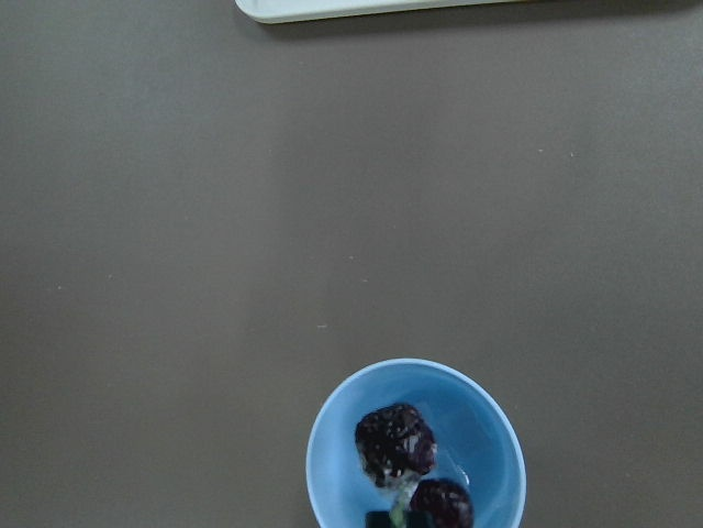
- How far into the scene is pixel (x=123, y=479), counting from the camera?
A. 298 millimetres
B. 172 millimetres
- A. 298 millimetres
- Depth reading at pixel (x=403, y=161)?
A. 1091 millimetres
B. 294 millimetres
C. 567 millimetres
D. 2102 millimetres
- B. 294 millimetres
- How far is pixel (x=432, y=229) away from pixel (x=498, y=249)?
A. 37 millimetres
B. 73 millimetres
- A. 37 millimetres
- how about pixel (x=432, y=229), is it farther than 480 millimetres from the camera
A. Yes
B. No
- B. No
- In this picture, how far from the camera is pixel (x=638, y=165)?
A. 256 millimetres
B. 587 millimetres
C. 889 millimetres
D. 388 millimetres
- A. 256 millimetres
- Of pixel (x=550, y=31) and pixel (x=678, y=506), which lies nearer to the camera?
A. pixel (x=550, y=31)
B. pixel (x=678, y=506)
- B. pixel (x=678, y=506)
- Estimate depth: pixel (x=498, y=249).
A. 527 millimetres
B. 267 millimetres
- B. 267 millimetres
